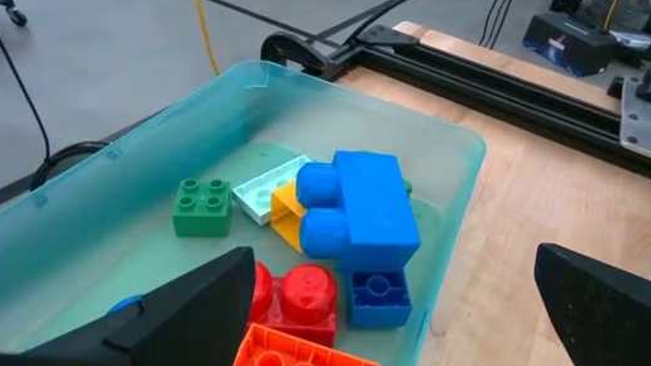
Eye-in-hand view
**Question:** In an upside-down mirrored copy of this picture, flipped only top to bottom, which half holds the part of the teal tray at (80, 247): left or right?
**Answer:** left

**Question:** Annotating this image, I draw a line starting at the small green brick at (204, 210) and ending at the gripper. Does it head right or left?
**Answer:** right

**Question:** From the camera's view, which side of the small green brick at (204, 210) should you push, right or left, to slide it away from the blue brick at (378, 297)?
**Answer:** right

